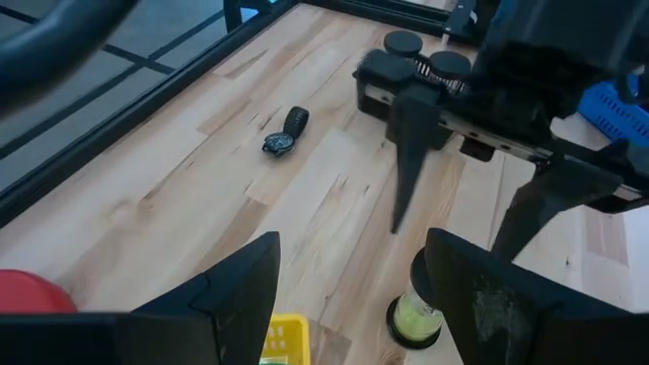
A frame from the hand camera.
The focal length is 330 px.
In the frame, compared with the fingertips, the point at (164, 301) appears lower.
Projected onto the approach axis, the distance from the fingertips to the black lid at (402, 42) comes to 33 centimeters.
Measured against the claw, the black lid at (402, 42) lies right.
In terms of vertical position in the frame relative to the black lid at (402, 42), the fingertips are further down.
